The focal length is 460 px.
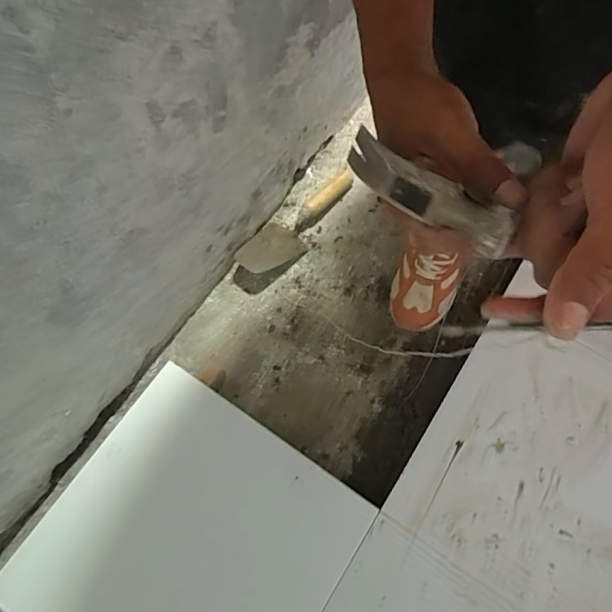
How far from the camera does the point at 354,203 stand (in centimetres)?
92.8

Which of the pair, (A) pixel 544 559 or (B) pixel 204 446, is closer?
(A) pixel 544 559

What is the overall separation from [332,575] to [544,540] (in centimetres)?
30.5

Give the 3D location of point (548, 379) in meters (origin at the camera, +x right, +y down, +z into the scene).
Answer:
(0.389, 0.119, 0.743)

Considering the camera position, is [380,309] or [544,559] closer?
[544,559]

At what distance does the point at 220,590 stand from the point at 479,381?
1.658ft

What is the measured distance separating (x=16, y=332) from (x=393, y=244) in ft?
2.080

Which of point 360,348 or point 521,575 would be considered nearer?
point 521,575

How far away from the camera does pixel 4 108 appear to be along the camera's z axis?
0.361m

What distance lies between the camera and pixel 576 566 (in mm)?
641

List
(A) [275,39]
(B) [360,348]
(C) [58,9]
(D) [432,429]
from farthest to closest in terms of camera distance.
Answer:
(B) [360,348] > (D) [432,429] > (A) [275,39] > (C) [58,9]

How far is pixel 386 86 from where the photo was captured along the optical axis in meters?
0.320

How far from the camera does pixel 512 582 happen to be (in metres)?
0.640

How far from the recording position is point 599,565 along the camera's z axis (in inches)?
25.28

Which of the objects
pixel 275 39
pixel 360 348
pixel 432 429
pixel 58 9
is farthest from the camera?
pixel 360 348

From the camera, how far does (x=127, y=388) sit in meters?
0.796

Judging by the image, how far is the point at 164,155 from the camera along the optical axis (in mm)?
550

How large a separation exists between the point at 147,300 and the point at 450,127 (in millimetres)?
529

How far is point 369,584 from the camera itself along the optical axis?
25.35 inches

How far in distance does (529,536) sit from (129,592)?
57.9 centimetres

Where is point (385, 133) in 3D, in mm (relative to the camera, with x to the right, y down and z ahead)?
(53, -115, 309)

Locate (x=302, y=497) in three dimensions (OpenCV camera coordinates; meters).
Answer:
(-0.005, 0.302, 0.730)

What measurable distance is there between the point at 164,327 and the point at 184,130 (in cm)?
34.3
